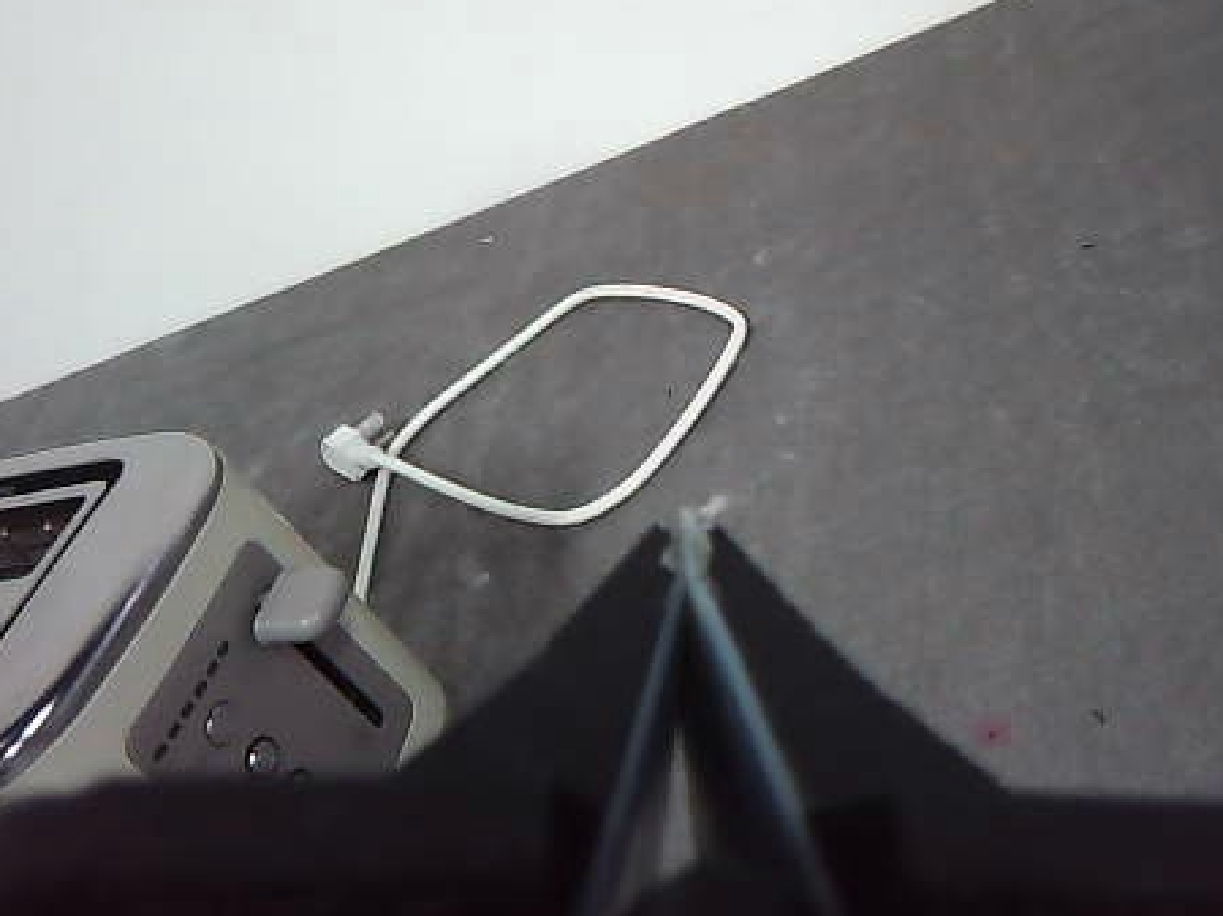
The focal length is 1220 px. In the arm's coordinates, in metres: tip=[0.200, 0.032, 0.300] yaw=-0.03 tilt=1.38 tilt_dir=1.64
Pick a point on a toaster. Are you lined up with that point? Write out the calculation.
Toaster: pixel (52, 621)
Going straight down, the gripper lands: below the picture
Gap right in the picture: about -0.266 m
Gap up in the picture: about 0.167 m
Picture right, in the arm's axes = (cos(yaw), sin(yaw)) = (cos(-0.03), sin(-0.03)) = (1.000, -0.030)
Picture up, in the arm's axes = (-sin(yaw), cos(yaw)) = (0.030, 1.000)
Move = gap right * picture right + gap up * picture up = -0.266 * (1.000, -0.030) + 0.167 * (0.030, 1.000) = (-0.261, 0.175) m
Goal = tip + move = (0.200, 0.032) + (-0.261, 0.175) = (-0.061, 0.207) m
Length of the move = sqrt((-0.261)^2 + 0.175^2) = 0.314 m
Lined up (within 0.02 m)? 0.314 >= 0.02, so no
